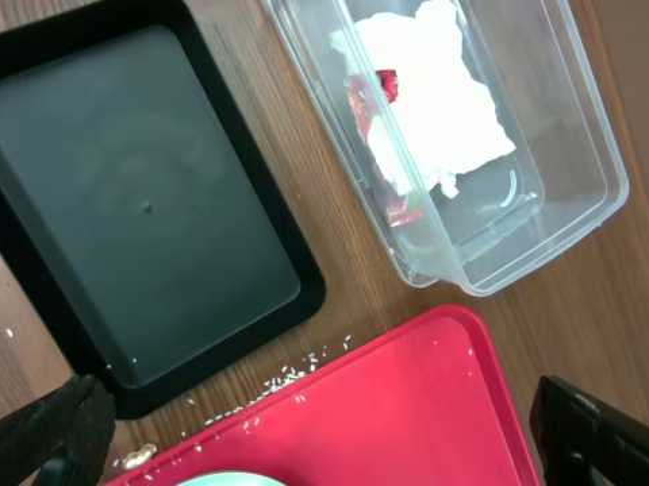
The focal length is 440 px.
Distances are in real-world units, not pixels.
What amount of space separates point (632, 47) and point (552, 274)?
0.960ft

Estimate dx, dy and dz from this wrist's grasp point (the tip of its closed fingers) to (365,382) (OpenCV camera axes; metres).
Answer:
(0.039, 0.095, 0.310)

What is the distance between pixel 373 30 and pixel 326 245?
19.4cm

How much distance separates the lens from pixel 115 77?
0.336 metres

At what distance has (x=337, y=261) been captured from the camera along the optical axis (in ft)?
1.305

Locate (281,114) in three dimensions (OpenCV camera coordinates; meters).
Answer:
(-0.037, -0.112, 0.380)

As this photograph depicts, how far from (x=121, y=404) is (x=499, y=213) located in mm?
387

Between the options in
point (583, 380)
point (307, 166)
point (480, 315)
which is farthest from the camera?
point (583, 380)

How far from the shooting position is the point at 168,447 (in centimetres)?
35.1

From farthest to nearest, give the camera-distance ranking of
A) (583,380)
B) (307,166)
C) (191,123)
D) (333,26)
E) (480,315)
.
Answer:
(583,380) > (480,315) > (307,166) > (191,123) > (333,26)

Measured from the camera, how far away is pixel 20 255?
31.2 centimetres

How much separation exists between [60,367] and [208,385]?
112mm

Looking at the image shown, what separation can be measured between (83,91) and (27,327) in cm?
18.1

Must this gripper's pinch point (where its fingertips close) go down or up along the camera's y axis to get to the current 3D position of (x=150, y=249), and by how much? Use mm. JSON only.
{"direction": "up", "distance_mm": 29}

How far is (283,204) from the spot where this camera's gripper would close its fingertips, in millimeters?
288

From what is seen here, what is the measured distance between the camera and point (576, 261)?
1.610 ft

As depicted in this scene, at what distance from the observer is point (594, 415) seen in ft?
0.243

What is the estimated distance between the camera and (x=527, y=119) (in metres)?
0.431

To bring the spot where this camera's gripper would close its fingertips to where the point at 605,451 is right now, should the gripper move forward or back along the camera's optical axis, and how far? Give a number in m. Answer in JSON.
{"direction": "back", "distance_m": 0.024}

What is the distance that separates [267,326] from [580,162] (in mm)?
314

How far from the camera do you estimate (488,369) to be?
1.456ft

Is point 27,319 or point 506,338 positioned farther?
point 506,338

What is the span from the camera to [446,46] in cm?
41.0

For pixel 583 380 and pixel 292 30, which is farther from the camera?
pixel 583 380

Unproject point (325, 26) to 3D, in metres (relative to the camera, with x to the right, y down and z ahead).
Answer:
(0.000, -0.173, 0.349)

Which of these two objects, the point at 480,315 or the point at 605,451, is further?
the point at 480,315

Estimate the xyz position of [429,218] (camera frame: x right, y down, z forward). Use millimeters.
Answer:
(74, -18, 312)
